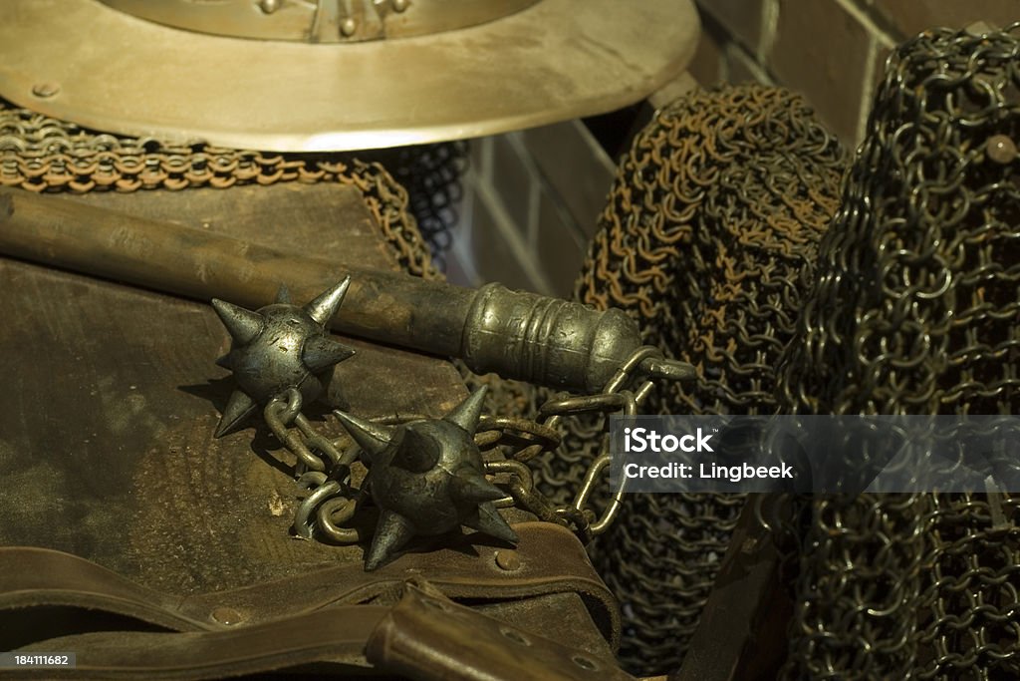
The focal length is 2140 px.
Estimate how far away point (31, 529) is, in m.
1.088
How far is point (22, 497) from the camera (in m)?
1.111
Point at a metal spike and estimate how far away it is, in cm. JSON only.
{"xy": [368, 433], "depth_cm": 106.0}
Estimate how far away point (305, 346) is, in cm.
114.2
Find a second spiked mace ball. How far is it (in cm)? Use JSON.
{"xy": [427, 478], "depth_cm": 103.3}
